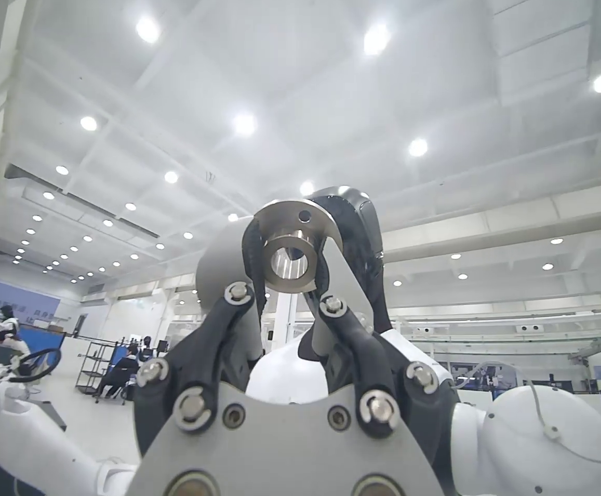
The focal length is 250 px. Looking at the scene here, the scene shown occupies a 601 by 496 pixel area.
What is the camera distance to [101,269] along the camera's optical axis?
6.152m

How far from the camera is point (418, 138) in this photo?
116.64 inches

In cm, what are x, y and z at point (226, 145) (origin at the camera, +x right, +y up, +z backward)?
(-98.2, 137.4, -322.0)

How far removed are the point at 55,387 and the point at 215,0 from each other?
616.2cm

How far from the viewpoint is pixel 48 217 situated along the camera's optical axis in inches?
192.92

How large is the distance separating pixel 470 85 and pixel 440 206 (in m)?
1.853

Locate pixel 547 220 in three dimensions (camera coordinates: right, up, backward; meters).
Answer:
(3.211, 0.356, -3.183)

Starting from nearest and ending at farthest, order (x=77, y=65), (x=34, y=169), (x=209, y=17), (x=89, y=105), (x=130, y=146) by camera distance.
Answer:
1. (x=209, y=17)
2. (x=77, y=65)
3. (x=89, y=105)
4. (x=130, y=146)
5. (x=34, y=169)

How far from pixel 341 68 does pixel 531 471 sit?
2.938m

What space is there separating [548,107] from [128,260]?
8.070 m

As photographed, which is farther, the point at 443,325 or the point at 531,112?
the point at 443,325

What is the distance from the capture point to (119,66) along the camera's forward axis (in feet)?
7.895

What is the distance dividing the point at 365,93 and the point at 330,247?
3.009 meters

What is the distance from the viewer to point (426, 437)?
0.063m

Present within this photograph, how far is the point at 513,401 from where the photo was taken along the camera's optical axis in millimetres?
248

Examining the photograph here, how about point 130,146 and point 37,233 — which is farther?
point 37,233

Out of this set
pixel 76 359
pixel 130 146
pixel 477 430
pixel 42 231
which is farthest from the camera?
pixel 42 231

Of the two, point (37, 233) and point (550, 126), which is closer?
point (550, 126)

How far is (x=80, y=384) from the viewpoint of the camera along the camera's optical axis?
446.6cm

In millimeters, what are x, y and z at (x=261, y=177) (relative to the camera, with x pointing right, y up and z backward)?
(-589, 1057, -3672)

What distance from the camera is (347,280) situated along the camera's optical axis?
107 millimetres

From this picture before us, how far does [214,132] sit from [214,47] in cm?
97.9

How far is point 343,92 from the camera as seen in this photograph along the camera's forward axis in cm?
257.2
